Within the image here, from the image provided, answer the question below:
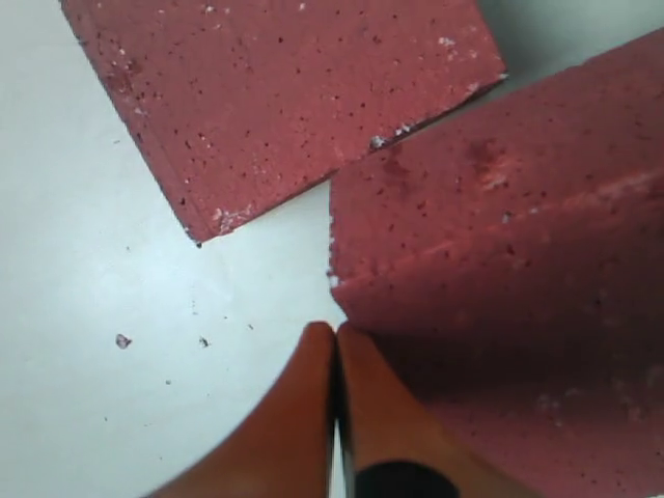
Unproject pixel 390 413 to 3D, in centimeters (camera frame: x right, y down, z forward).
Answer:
(0.9, 2.9, 7.8)

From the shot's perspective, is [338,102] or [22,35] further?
[22,35]

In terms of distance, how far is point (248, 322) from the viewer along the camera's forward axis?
0.23m

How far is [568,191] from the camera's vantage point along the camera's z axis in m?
0.09

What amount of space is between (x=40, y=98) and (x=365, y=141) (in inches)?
6.24

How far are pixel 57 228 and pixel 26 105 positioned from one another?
57mm

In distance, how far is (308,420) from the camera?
0.08m

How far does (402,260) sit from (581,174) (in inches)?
1.41

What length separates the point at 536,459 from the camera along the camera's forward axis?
122 mm

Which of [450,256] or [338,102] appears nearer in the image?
[450,256]

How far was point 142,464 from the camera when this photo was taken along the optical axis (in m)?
0.25

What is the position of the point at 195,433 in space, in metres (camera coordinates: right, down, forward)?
(-0.064, 0.099, 0.246)

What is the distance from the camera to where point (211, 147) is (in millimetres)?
180

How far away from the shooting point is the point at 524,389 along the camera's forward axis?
0.11 m

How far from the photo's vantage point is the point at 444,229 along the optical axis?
0.10 m

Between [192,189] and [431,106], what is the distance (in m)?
0.09

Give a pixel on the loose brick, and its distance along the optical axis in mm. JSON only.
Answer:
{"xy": [498, 310], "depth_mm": 103}

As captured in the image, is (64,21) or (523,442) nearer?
(523,442)
